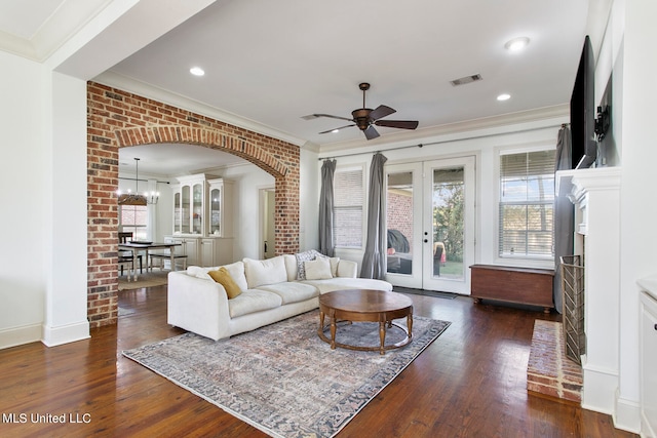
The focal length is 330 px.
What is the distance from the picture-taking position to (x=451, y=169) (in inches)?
222

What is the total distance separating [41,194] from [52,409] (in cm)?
218

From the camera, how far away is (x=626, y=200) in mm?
1952

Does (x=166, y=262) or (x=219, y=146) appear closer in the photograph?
(x=219, y=146)

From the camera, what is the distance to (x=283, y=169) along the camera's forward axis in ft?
20.2

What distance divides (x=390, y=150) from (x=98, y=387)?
17.6 feet

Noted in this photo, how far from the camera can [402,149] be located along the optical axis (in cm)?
608

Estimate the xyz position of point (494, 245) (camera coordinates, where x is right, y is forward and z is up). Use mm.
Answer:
(2616, 5199, -421)

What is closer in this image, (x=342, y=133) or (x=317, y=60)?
(x=317, y=60)

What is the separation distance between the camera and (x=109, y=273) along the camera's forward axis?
3.67 metres

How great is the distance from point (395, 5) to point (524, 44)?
138 centimetres

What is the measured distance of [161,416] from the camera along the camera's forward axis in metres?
2.05

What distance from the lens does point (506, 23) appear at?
8.91 ft

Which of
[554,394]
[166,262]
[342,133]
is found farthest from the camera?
[166,262]

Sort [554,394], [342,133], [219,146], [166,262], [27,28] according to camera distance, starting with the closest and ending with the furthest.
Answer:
1. [554,394]
2. [27,28]
3. [219,146]
4. [342,133]
5. [166,262]

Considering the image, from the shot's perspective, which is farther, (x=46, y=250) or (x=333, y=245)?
(x=333, y=245)

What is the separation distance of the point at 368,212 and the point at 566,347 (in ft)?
13.2

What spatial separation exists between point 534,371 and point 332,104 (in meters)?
3.77

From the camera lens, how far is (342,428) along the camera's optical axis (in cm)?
194

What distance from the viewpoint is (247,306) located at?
3496 mm

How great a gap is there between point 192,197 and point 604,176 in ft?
28.6

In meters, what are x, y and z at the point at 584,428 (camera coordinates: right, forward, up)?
(1.53, 1.96, -1.25)

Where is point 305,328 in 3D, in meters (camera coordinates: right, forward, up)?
(-0.26, 3.73, -1.24)
